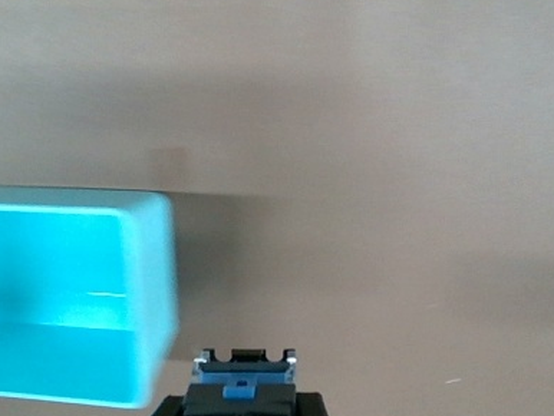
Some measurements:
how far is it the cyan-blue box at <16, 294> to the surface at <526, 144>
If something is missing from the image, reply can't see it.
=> 13.0 inches
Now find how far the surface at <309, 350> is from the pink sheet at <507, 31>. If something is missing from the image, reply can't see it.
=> can't see it
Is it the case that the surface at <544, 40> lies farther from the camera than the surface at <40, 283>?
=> no
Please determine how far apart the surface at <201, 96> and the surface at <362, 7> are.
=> 4.0 inches
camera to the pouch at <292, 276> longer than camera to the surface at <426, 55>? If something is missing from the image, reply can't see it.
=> can't see it
